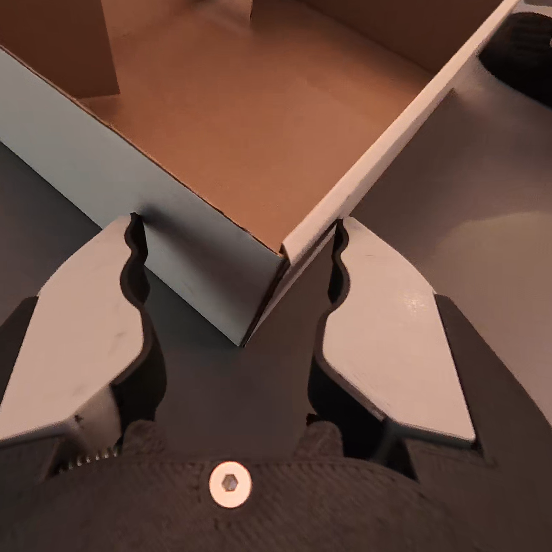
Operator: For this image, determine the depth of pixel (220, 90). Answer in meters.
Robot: around 0.253 meters
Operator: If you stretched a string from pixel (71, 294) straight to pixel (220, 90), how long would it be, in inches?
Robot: around 8.9 inches
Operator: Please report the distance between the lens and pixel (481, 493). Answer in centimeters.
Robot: around 6.0 centimeters
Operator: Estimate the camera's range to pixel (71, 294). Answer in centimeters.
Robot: around 8.5 centimeters
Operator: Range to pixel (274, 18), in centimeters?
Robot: around 30.6 centimeters
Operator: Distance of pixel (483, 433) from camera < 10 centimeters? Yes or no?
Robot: yes
